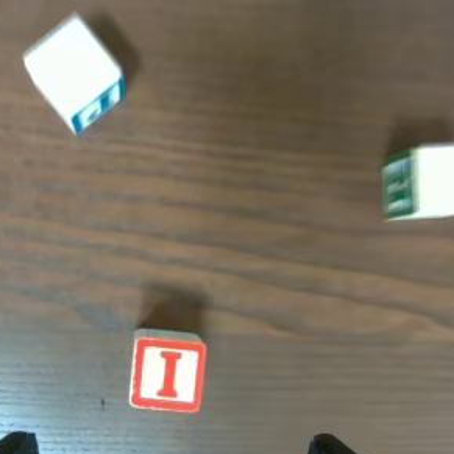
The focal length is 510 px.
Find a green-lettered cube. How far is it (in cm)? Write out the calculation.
Location: (436, 186)
Edges: (432, 145), (437, 216)
Span in the image = sqrt((437 - 432)**2 + (216 - 145)**2) = 71 px
Physical span ~ 3.1 cm
Distance = focal length * physical span / span in the image = 510 * 3.1 / 71 = 22.3 cm
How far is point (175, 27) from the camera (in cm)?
23.8
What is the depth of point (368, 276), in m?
0.249
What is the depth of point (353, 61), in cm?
24.5
